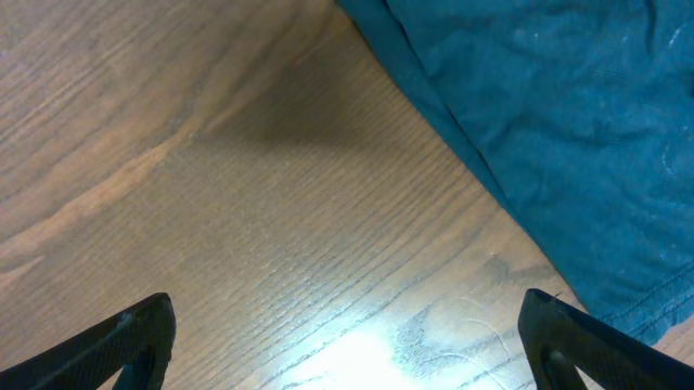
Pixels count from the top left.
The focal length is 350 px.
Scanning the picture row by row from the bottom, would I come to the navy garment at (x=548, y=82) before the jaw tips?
no

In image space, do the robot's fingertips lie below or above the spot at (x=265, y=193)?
below

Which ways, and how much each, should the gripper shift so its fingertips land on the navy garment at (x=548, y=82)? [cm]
13.3 centimetres to the right, 4.2 centimetres up and 16.8 centimetres forward

